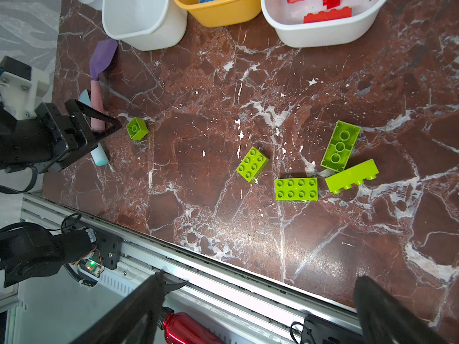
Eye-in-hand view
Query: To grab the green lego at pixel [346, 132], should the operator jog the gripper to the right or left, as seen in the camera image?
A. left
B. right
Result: B.
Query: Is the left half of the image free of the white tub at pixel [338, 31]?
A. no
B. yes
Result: B.
